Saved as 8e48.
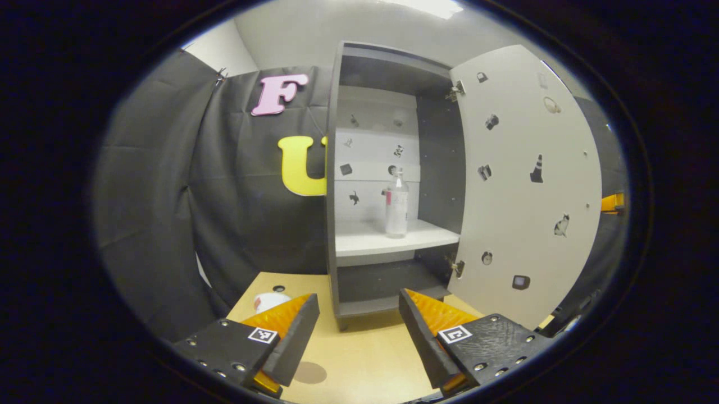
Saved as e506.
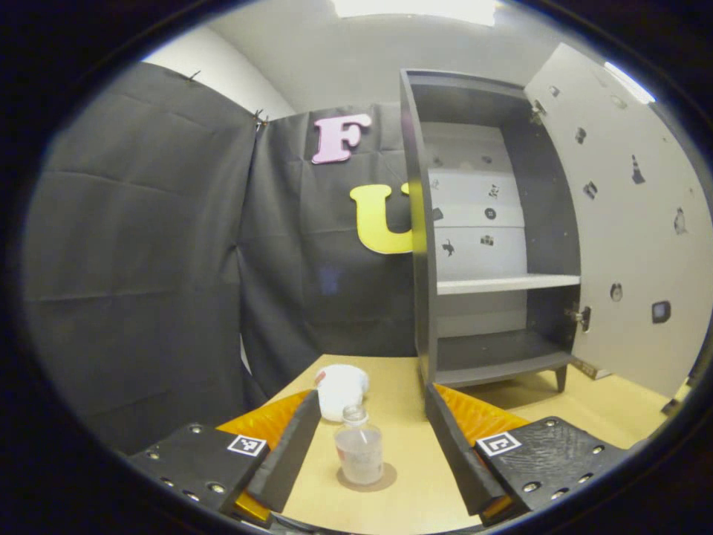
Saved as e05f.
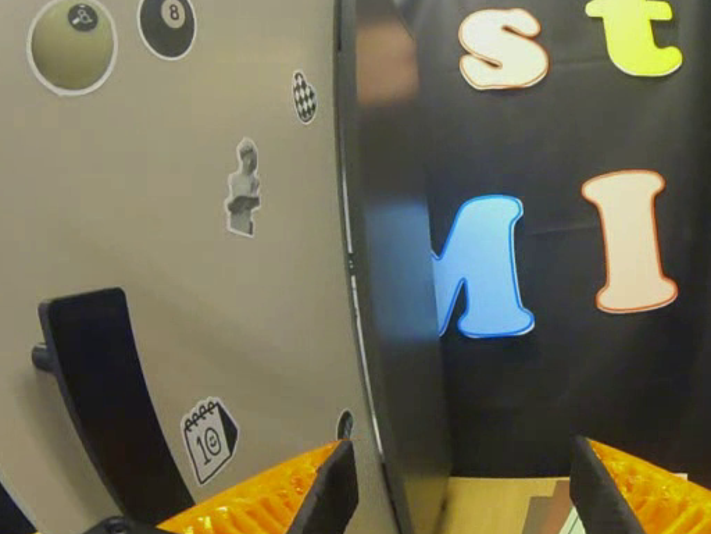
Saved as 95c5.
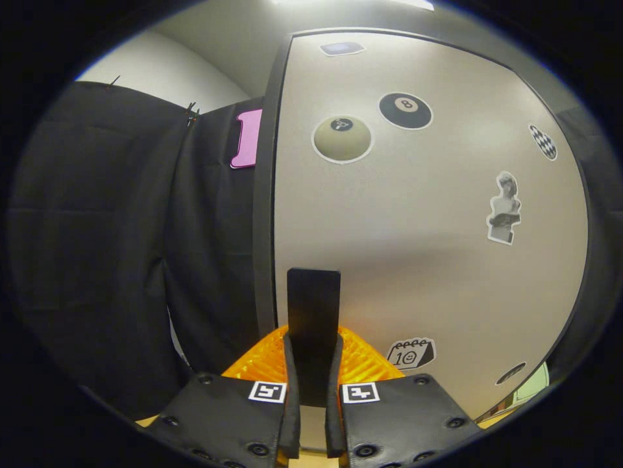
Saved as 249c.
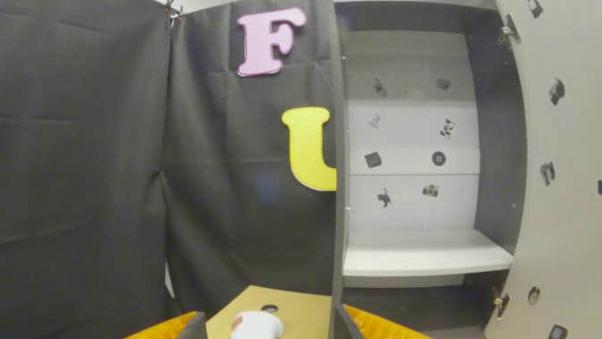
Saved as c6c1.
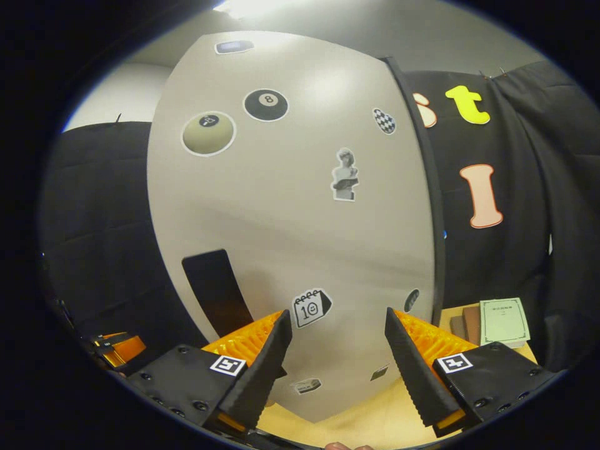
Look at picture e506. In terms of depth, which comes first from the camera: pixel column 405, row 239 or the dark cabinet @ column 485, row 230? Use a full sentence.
Of pixel column 405, row 239 and the dark cabinet @ column 485, row 230, the shallower in depth is the dark cabinet @ column 485, row 230.
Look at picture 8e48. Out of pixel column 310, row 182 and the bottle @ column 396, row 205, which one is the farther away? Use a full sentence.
Checking pixel column 310, row 182 against the bottle @ column 396, row 205, the farther from the camera turns out to be pixel column 310, row 182.
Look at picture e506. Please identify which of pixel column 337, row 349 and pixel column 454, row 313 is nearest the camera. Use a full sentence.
Between pixel column 337, row 349 and pixel column 454, row 313, the one more in the foreground is pixel column 454, row 313.
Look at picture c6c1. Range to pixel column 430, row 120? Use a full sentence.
Pixel column 430, row 120 is at a depth of 69.9 cm.
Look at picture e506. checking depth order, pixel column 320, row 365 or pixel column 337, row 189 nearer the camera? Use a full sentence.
Checking pixel column 320, row 365 against pixel column 337, row 189, the one with less depth is pixel column 320, row 365.
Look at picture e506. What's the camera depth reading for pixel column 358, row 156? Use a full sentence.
As far as I can tell, pixel column 358, row 156 is 95.9 cm from the camera.
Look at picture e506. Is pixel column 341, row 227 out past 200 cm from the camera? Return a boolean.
false
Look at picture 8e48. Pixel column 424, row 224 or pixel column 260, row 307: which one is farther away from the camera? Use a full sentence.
Seen from the camera, of pixel column 424, row 224 and pixel column 260, row 307 the further one is pixel column 424, row 224.
